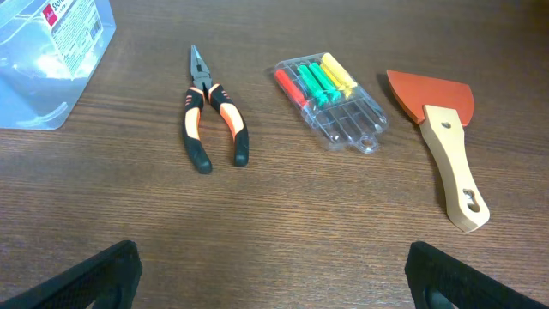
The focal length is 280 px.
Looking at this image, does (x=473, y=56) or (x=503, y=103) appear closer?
(x=503, y=103)

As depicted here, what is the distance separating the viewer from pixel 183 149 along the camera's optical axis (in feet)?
0.790

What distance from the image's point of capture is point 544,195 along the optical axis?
0.256 m

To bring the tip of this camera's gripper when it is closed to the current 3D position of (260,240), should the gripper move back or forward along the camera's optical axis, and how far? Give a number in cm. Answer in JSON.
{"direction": "forward", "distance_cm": 10.8}

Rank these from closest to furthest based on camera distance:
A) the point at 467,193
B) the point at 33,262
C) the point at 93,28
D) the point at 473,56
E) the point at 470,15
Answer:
the point at 33,262 → the point at 467,193 → the point at 93,28 → the point at 473,56 → the point at 470,15

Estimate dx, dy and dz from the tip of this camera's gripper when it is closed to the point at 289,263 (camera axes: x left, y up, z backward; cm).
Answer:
(-1.3, -4.2, -10.1)

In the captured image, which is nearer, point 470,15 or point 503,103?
point 503,103

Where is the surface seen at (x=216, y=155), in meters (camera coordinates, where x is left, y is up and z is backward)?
(0.048, -0.002, -0.241)

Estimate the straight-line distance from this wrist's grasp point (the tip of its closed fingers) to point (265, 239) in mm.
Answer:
112

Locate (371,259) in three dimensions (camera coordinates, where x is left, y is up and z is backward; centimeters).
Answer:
(-7.3, -7.8, -20.3)

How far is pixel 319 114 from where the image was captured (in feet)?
0.882

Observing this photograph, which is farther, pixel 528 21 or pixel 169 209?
pixel 528 21

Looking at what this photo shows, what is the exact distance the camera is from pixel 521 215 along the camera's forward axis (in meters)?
0.240

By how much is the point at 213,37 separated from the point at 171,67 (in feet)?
0.240

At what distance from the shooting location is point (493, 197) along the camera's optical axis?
0.813 feet

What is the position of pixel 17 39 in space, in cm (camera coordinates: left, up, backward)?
(17.4, 7.8, -18.9)

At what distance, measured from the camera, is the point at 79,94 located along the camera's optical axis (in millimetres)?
261

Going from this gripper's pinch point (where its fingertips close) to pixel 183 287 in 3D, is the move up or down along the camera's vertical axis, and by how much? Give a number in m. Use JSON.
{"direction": "down", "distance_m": 0.052}

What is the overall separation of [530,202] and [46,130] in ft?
1.420

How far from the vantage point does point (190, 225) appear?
0.203 meters

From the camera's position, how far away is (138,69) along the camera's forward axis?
0.293 metres

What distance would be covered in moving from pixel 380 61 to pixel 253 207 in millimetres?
257

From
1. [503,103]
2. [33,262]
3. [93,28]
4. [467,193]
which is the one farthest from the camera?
[503,103]

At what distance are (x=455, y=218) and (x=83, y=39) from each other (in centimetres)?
36.1

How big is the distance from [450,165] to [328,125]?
112mm

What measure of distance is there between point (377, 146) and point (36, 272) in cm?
28.0

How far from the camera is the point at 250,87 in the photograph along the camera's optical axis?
0.969 ft
